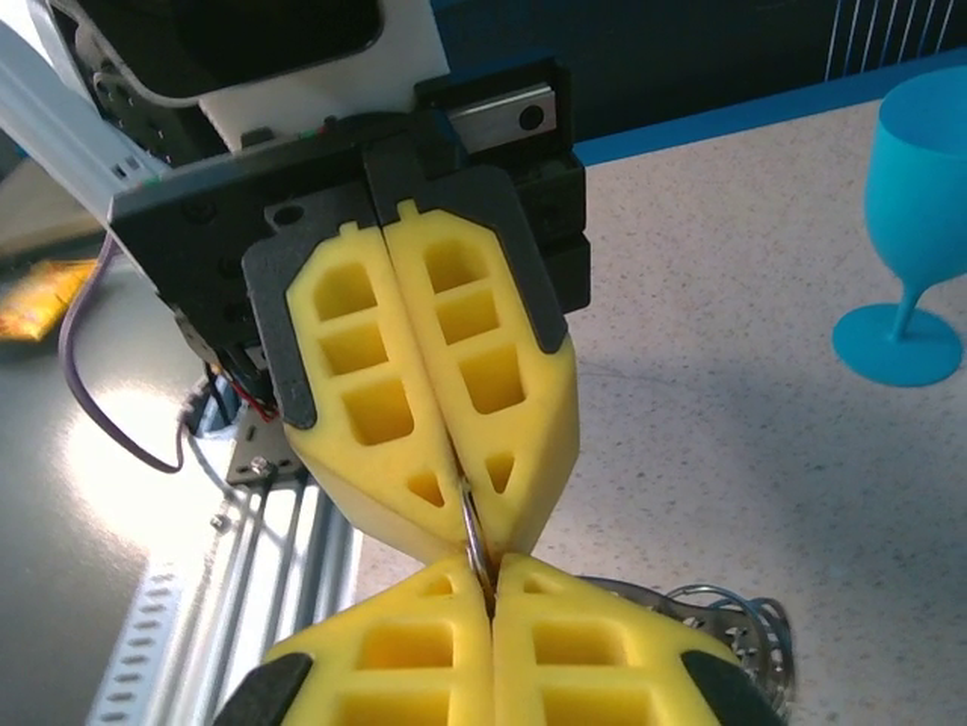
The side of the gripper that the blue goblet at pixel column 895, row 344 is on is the right.
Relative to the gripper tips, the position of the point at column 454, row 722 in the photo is lower.
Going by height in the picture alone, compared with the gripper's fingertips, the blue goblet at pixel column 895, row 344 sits higher.
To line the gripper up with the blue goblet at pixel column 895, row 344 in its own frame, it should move 27.1 centimetres to the right and 8.6 centimetres down.
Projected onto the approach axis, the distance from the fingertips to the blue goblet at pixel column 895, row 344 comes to 29.2 centimetres.
